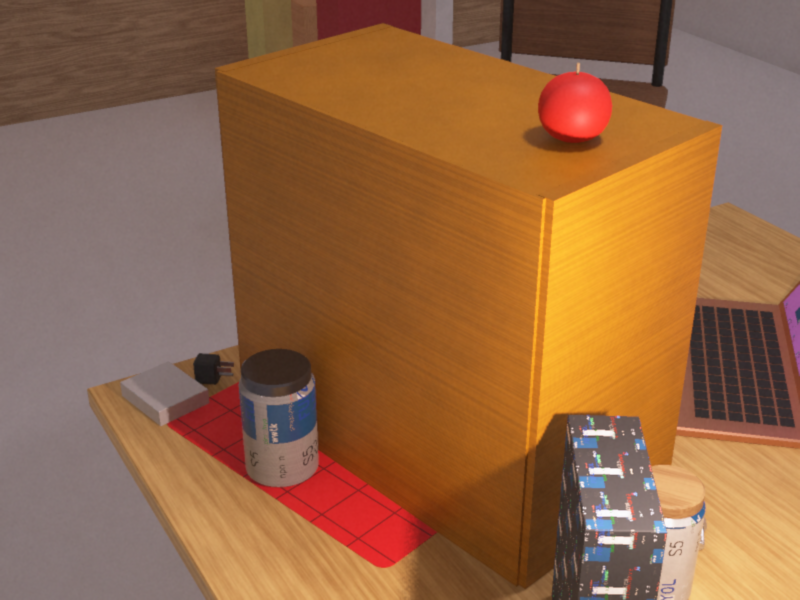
The photo places the box at pixel (608, 514) at a depth of 847 millimetres.
From the viewpoint of this photo, the plug at pixel (210, 368) is 1354 millimetres away.
In this image, the depth of the jar at pixel (279, 417) is roughly 1147 millimetres.
Along the camera's viewing axis, the point at (415, 270) is 1016 millimetres out.
